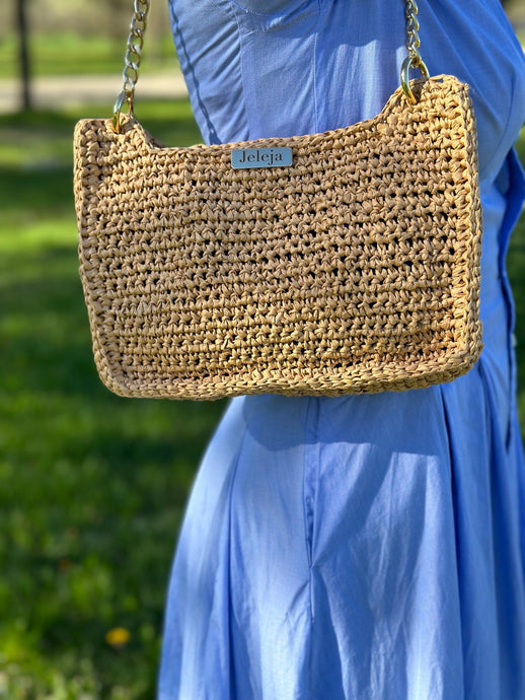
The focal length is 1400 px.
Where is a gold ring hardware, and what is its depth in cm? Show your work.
Position in the image: (406, 78)
Edges: (410, 103), (413, 56)
Apparent size = sqrt((413 - 410)**2 + (103 - 56)**2) = 47 px
Actual size ~ 3.2 cm
Distance from the camera = focal length * actual size / apparent size = 1400 * 3.2 / 47 = 95.3 cm
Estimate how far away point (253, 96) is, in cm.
99.7
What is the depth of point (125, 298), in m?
1.025
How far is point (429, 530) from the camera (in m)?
1.035
